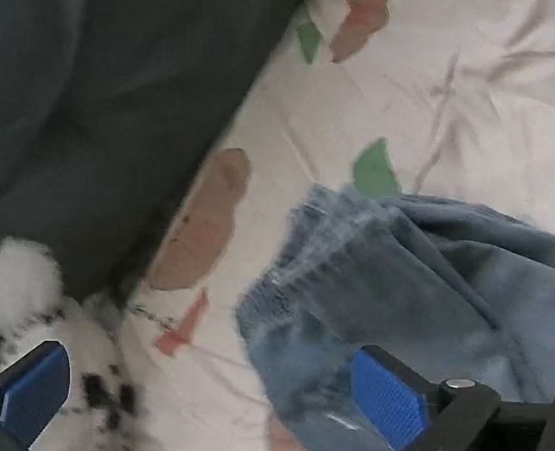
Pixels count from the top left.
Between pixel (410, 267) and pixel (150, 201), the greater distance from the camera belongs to pixel (150, 201).
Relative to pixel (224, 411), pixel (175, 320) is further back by 98 millimeters.
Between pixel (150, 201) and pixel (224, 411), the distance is 285 millimeters.
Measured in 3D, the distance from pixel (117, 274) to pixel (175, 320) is 125 millimeters.
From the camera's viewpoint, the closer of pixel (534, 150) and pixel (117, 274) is pixel (534, 150).
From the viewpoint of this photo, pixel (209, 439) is 559 millimeters away.
